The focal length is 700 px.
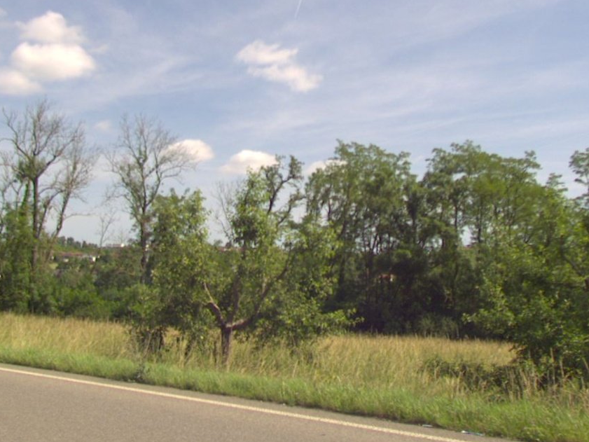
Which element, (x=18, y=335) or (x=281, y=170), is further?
(x=281, y=170)

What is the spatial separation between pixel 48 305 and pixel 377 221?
26146 millimetres

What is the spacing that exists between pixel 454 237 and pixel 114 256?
83.2 feet

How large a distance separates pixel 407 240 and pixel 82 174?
33.2 metres

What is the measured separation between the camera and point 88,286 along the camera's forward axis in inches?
2105

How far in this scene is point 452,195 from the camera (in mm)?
52093

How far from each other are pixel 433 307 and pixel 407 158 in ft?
42.6

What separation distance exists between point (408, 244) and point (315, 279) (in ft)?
122

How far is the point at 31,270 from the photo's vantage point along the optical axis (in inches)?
2186

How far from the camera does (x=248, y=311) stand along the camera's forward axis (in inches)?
618

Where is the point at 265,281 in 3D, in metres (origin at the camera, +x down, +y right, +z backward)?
(1.35, -0.67, -16.01)

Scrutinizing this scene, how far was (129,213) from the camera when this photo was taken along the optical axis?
5857 cm

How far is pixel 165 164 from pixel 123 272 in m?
9.21

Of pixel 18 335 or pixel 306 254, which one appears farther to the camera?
pixel 18 335

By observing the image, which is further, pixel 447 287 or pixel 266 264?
pixel 447 287

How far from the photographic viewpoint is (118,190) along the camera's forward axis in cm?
5620

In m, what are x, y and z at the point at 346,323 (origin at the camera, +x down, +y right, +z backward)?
(2.20, 1.14, -15.47)

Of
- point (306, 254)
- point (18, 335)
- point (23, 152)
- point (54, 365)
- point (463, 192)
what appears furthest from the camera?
point (23, 152)

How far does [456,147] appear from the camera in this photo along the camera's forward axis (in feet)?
188

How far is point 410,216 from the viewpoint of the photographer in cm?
5751

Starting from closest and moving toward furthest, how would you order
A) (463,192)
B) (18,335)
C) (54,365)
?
(54,365)
(18,335)
(463,192)

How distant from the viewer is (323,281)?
16.1 m

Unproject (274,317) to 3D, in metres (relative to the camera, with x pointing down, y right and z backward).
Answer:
(2.08, -0.45, -15.44)
